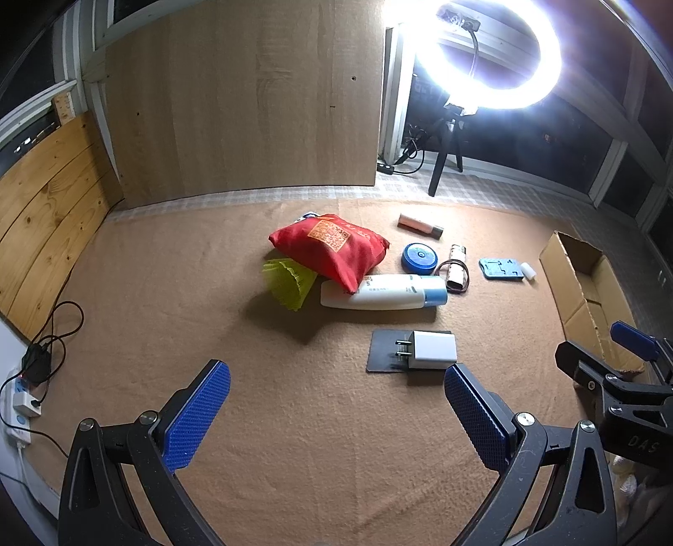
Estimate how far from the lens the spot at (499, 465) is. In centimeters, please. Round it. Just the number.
5
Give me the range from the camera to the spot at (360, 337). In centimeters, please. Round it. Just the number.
27
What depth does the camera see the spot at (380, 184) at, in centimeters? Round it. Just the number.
47
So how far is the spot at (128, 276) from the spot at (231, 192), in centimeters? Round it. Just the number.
25
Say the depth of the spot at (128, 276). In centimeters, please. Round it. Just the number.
31
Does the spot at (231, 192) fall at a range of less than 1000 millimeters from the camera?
Yes
